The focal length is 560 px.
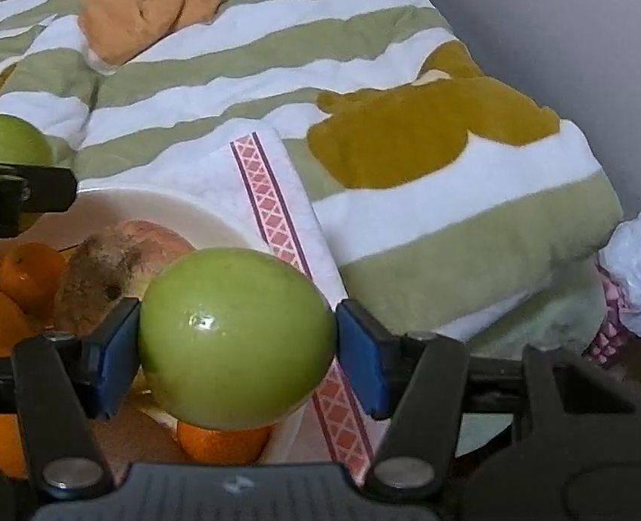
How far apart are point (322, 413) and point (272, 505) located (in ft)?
0.64

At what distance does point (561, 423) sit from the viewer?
0.230 feet

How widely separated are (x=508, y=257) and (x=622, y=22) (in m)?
0.38

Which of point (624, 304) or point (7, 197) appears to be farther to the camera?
point (624, 304)

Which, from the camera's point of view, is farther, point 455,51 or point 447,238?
point 455,51

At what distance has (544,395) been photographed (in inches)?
3.19

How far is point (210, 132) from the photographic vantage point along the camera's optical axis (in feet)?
1.94

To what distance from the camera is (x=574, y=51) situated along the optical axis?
27.23 inches

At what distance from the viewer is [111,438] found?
7.76 inches

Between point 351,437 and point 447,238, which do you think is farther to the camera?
point 447,238

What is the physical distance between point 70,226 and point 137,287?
0.10 metres

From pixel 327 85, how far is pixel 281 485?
626mm

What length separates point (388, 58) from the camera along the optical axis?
664 millimetres

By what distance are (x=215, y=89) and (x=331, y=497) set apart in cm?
65.8

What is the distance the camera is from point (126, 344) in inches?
4.73

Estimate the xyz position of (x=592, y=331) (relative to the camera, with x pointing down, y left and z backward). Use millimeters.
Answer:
(88, -309, -585)

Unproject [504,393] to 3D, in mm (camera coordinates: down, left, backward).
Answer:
(24, -33, -95)

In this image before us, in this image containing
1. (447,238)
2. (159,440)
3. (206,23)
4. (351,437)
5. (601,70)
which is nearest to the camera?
(159,440)

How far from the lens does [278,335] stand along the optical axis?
0.407ft

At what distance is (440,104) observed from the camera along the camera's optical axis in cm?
47.9

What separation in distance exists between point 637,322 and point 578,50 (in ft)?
1.21

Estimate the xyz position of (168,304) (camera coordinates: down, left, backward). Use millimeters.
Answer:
(10, 34, -125)

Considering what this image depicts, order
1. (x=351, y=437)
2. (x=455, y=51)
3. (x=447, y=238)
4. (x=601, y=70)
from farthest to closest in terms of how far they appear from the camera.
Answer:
(x=601, y=70), (x=455, y=51), (x=447, y=238), (x=351, y=437)
